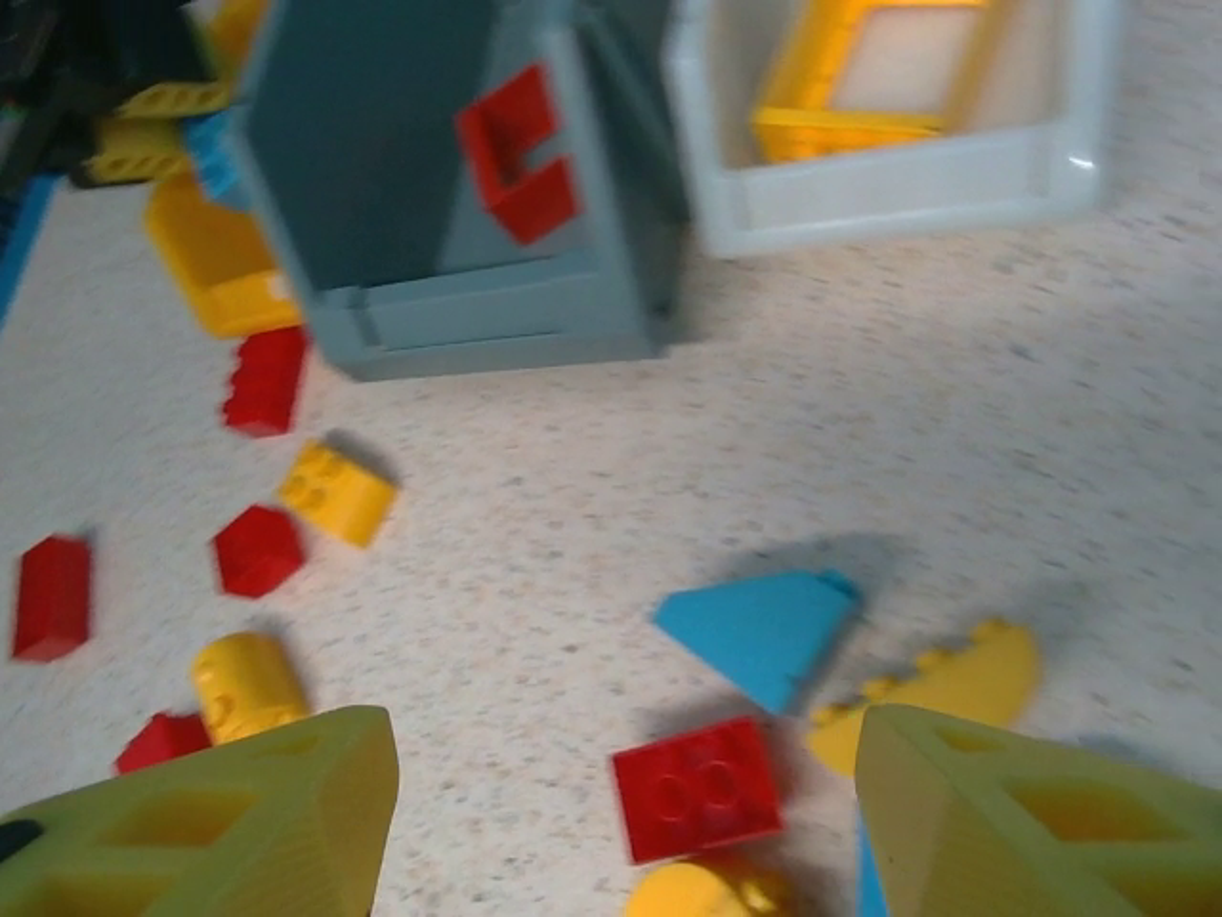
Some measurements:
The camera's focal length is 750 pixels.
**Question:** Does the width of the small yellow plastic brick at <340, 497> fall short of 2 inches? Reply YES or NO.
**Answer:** YES

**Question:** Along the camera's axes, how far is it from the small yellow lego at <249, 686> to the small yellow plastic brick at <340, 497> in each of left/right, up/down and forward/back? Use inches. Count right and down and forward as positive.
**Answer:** 1.2, -3.1, 0.8

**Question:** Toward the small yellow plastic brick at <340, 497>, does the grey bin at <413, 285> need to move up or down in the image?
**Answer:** down

